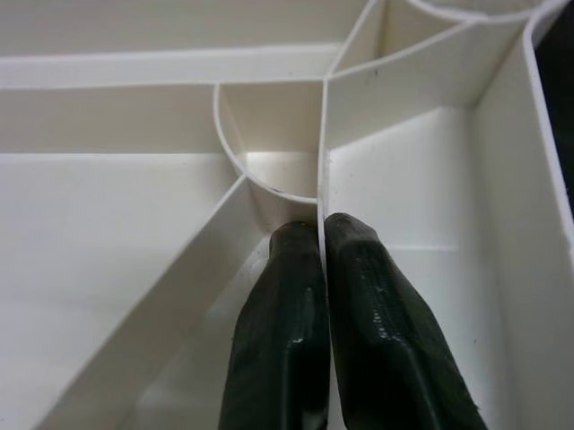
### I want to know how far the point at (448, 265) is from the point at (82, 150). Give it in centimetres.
14.3 centimetres.

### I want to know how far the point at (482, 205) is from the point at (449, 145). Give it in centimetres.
2.4 centimetres.

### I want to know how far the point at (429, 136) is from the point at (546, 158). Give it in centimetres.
4.7 centimetres.

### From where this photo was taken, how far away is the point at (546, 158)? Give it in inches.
3.2 inches.

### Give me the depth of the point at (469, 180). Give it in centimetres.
11.6 centimetres.

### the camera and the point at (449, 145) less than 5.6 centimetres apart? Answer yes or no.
No.

